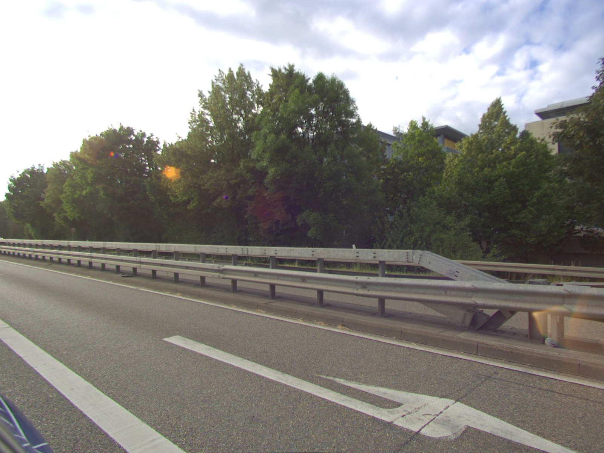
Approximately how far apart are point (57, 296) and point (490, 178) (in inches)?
889

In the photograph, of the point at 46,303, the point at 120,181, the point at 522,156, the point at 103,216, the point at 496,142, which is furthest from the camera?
the point at 103,216

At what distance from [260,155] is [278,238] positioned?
6080 mm

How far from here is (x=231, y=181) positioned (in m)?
25.0

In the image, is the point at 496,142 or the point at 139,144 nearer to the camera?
the point at 496,142

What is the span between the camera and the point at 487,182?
75.7ft

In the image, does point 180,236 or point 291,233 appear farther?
point 180,236

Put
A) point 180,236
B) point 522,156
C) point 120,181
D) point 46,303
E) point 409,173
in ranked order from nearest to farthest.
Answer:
point 46,303 → point 522,156 → point 409,173 → point 180,236 → point 120,181

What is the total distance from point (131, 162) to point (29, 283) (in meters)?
29.7

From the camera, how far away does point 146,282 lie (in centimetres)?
1075

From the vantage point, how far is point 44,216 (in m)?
58.3

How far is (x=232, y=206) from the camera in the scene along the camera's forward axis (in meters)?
27.4

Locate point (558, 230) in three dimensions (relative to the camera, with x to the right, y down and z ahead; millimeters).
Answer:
(15077, 220, 21844)

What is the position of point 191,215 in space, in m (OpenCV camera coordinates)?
(-8.76, -0.87, 30.25)

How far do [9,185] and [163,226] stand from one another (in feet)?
128

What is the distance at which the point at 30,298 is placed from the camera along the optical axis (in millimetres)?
8886

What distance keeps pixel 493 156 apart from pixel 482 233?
188 inches

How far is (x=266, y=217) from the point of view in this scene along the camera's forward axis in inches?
991

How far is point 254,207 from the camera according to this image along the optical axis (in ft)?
79.8

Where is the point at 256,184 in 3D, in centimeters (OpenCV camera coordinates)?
(-282, -259, 2368)

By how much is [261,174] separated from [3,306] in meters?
17.3

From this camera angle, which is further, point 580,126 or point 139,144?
point 139,144

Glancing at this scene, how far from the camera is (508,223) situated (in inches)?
906
